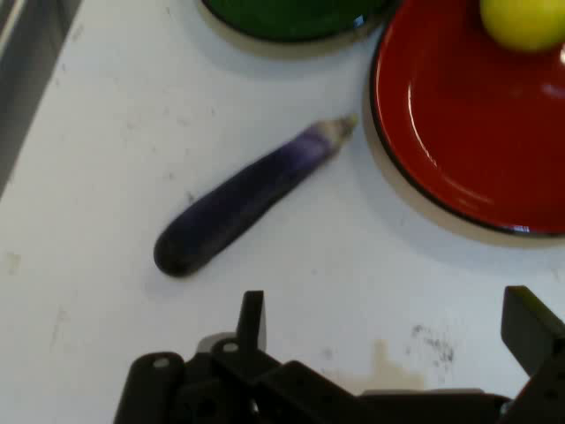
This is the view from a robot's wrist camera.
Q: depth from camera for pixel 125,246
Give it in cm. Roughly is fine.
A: 48 cm
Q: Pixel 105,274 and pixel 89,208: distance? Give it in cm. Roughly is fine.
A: 6 cm
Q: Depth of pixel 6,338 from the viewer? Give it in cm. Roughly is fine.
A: 48 cm
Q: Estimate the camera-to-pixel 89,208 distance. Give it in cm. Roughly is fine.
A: 50 cm
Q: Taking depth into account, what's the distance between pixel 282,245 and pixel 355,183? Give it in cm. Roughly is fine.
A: 8 cm
